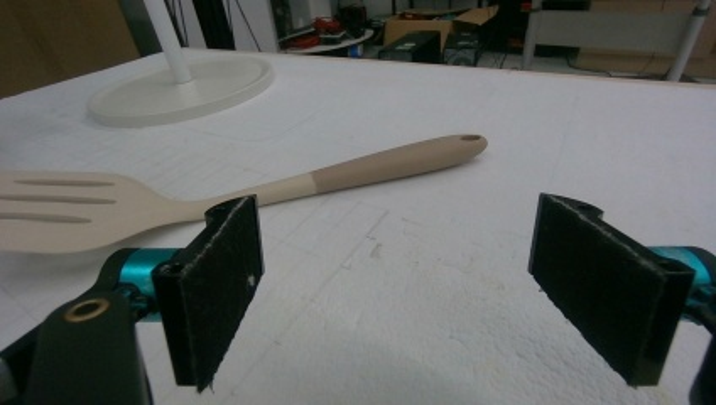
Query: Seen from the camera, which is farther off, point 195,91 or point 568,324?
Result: point 195,91
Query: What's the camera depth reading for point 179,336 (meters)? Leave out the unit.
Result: 0.065
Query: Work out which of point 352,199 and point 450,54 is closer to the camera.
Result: point 352,199
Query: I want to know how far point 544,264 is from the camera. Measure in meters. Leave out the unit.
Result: 0.094
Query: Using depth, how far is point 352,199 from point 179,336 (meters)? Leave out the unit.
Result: 0.162
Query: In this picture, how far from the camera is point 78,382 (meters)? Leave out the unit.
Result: 0.046
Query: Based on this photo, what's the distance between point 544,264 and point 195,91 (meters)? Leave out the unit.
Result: 0.402
